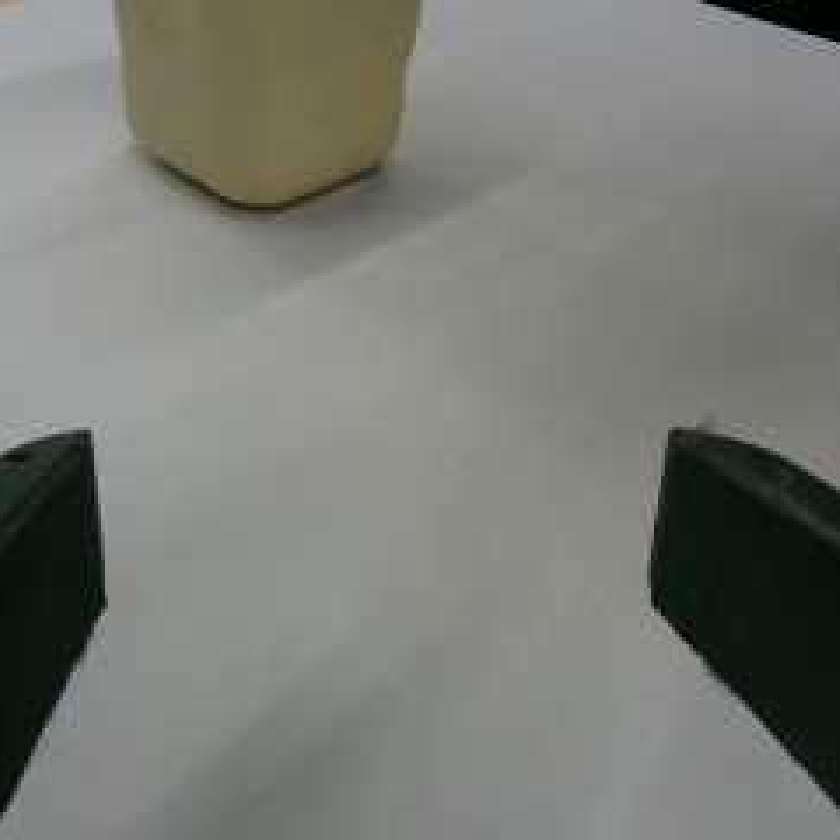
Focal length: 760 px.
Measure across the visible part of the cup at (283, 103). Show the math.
Real size: about 9.8 cm
Edges: (127, 103), (404, 103)
Size in pixels = 404 - 127 = 277 px
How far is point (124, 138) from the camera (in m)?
0.300
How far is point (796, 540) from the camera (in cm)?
7.5
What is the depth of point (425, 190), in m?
0.290
